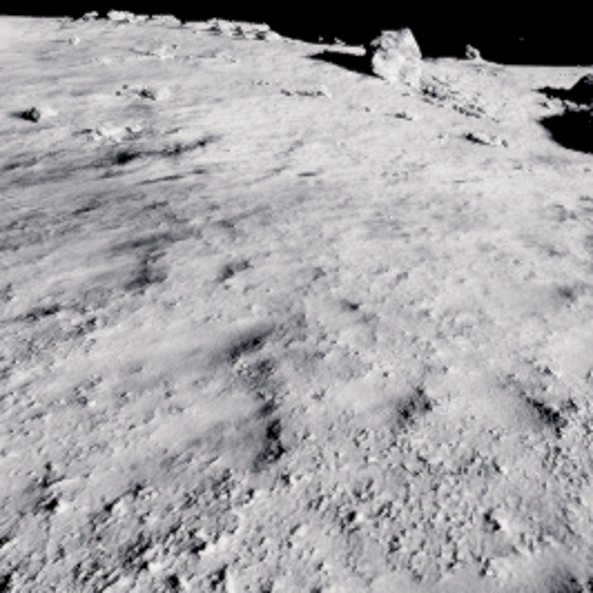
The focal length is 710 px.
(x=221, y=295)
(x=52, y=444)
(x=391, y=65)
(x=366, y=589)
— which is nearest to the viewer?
(x=366, y=589)

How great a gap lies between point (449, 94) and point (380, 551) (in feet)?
114

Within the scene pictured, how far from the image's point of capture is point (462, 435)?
552 centimetres

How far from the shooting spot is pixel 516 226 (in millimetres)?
12867

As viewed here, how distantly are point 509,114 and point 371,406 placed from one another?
1328 inches

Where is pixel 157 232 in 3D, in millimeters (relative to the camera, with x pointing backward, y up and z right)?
(-11222, 1059, -2100)

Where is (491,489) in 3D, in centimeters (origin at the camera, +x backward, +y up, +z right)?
(-490, -119, 128)

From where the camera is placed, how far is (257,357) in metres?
6.92

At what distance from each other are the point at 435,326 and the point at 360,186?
30.0 ft

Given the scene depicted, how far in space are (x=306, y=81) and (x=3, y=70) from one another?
1412 cm

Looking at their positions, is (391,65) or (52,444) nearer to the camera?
(52,444)

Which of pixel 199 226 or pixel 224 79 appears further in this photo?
pixel 224 79

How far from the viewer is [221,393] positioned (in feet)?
20.6

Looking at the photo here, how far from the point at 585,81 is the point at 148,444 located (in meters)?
44.5

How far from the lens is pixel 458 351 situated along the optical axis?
695 centimetres

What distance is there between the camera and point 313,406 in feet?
19.7

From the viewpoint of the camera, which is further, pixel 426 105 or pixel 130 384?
pixel 426 105

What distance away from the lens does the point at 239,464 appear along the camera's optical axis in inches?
209

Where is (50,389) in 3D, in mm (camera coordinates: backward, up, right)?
(-6444, -676, -2004)

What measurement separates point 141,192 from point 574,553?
38.2 ft

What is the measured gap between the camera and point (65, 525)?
15.7ft

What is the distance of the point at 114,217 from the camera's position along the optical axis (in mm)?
12233

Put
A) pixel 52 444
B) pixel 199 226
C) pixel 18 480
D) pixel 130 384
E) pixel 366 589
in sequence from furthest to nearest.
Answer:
pixel 199 226, pixel 130 384, pixel 52 444, pixel 18 480, pixel 366 589
